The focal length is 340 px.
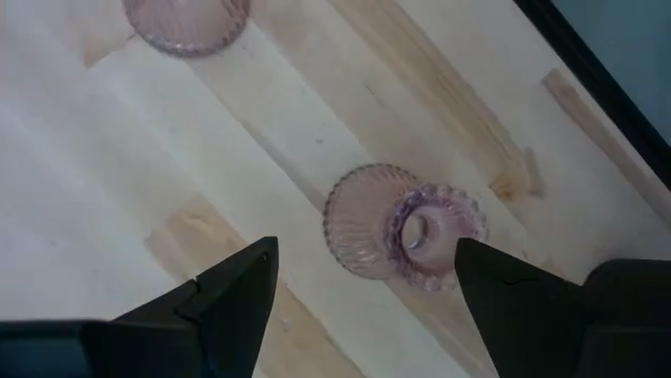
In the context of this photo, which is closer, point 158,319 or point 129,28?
point 158,319

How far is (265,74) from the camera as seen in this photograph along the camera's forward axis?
0.20 metres

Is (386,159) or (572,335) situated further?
(386,159)

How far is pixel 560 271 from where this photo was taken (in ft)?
0.73

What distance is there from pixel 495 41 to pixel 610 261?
0.17m

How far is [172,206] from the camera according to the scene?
0.19 meters

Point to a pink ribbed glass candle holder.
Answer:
[404, 227]

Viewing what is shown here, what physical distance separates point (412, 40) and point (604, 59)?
0.439 feet

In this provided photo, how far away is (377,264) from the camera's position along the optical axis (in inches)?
8.13

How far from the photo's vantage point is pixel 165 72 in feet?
0.64

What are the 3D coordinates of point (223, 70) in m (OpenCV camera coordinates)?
(-0.067, -0.071, 0.199)

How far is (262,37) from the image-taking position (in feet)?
0.66

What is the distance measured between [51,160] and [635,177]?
36.6cm

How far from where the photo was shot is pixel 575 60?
0.23m

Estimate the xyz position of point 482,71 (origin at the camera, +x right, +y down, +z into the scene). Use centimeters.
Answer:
(9.3, -7.8, 21.9)

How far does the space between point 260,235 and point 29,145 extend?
0.14m

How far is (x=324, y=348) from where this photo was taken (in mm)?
201
